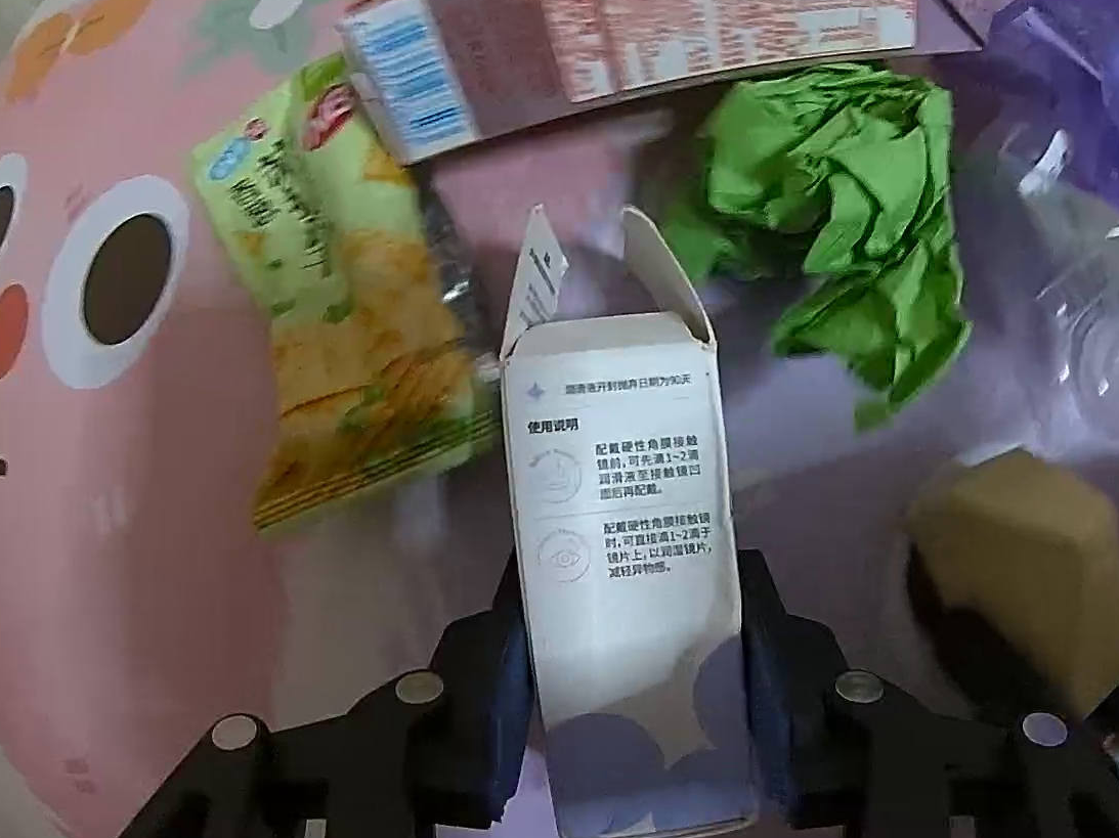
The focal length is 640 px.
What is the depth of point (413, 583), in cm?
12.8
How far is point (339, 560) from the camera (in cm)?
13.0
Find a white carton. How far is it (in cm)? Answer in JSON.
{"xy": [615, 441], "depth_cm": 9.5}
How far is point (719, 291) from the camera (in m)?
0.137
